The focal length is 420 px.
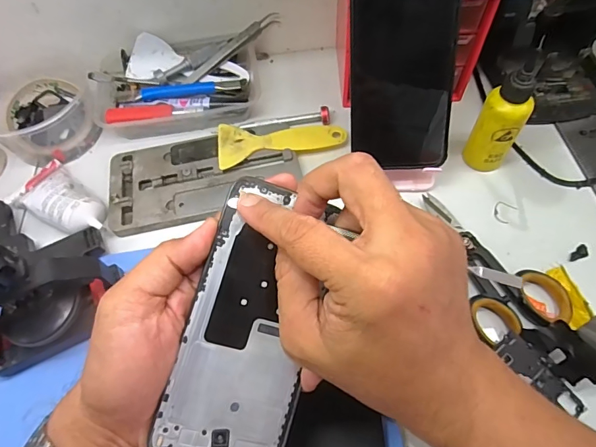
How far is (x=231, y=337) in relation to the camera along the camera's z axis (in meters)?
0.24

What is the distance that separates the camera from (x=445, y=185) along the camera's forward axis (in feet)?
1.27

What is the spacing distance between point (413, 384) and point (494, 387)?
45 millimetres

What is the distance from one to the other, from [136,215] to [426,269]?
0.28 m

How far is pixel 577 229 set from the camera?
36.2 centimetres

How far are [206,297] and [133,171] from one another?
8.63 inches

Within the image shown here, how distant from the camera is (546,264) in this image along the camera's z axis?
13.69 inches

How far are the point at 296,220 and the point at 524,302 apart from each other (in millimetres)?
220

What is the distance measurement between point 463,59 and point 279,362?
13.10 inches

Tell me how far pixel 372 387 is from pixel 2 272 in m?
0.22

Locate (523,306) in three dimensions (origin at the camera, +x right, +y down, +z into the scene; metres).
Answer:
(0.170, 0.063, 0.325)

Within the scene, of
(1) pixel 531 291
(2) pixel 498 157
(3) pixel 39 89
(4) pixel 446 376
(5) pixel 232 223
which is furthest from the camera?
(3) pixel 39 89

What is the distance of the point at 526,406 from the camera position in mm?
207

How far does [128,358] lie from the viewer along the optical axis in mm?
203

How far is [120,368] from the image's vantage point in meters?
0.20

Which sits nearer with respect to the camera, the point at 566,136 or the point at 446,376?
the point at 446,376

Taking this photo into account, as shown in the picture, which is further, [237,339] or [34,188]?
[34,188]

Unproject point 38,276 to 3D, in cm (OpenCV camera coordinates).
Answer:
(-17.2, 3.5, 27.6)

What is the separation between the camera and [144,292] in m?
0.21

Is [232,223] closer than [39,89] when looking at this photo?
Yes

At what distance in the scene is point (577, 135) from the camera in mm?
407

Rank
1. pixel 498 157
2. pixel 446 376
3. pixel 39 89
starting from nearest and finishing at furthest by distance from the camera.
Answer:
pixel 446 376 → pixel 498 157 → pixel 39 89

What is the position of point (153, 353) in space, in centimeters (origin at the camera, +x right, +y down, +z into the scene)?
(-7.3, 6.5, 21.0)
